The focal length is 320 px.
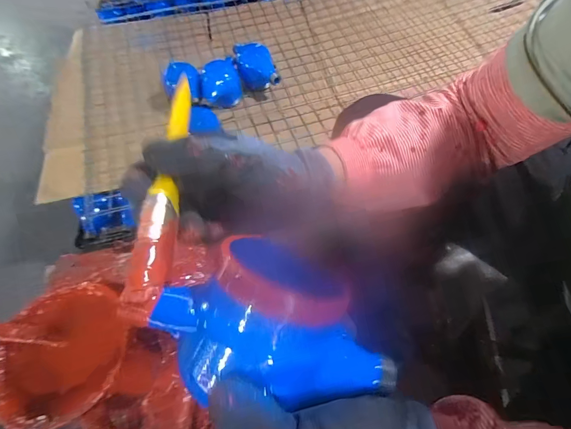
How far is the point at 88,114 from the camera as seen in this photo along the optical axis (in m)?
0.78

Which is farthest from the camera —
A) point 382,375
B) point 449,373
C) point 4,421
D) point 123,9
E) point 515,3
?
point 123,9

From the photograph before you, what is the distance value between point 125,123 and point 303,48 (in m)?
0.48

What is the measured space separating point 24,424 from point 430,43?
0.97 m

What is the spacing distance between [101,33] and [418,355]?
3.742ft

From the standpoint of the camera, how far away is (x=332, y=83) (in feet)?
2.52

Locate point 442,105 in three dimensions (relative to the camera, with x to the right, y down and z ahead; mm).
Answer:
(149, -103, 287)

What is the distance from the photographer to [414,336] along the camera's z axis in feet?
2.09

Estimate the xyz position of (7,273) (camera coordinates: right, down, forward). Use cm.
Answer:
(-68.6, 14.9, 88.6)

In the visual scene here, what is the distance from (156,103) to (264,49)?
0.29m

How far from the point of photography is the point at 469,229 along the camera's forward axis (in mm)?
390

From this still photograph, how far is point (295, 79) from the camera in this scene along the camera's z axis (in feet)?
2.60

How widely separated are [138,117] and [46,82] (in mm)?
650

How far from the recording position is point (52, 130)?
77.8cm

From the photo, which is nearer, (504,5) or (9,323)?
(9,323)

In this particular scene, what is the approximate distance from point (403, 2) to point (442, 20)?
138mm

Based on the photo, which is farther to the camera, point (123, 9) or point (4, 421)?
point (123, 9)

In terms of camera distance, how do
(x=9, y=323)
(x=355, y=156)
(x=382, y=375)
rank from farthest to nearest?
(x=9, y=323) → (x=355, y=156) → (x=382, y=375)

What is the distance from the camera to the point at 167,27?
3.071 ft

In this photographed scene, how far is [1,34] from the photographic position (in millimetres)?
1347

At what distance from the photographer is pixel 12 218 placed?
2.907 feet

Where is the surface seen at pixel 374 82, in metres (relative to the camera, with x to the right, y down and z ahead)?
(0.217, -0.315, 0.748)

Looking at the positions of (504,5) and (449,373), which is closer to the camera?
(449,373)
